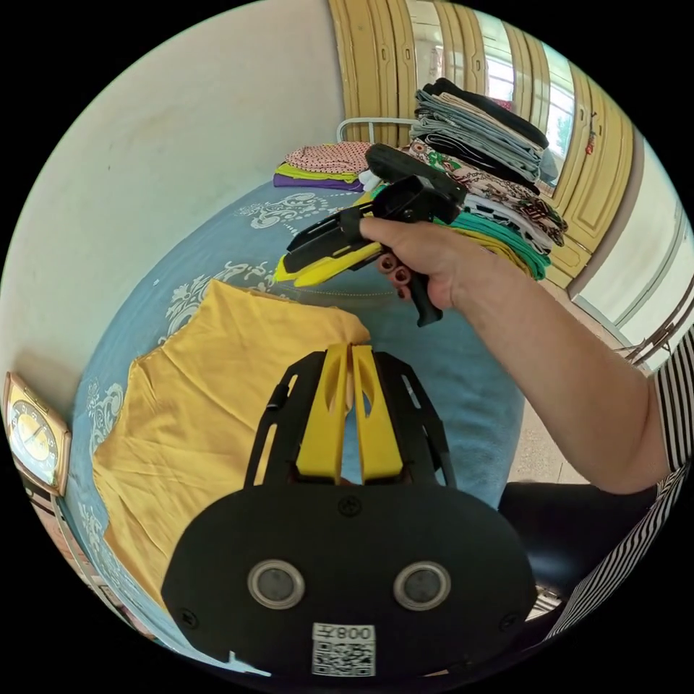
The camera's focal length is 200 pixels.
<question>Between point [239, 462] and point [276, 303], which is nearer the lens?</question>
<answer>point [239, 462]</answer>
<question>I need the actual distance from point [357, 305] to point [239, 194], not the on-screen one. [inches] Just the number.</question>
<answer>35.0</answer>
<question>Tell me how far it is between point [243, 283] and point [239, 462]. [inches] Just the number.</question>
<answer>12.8</answer>
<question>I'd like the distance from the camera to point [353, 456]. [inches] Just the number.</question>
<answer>8.1</answer>
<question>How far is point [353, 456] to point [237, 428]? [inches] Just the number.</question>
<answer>5.9</answer>
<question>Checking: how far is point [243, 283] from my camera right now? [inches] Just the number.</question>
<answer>14.3</answer>
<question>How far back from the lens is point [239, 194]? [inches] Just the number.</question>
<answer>26.2</answer>
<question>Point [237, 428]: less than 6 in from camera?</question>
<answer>No</answer>
